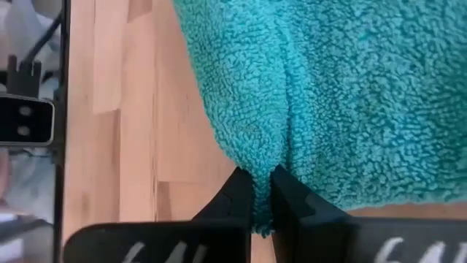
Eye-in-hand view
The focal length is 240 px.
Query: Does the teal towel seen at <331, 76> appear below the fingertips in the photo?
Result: No
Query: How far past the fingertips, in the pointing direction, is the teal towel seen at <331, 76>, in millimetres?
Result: 12 millimetres
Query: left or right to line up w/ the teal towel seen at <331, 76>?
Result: Right
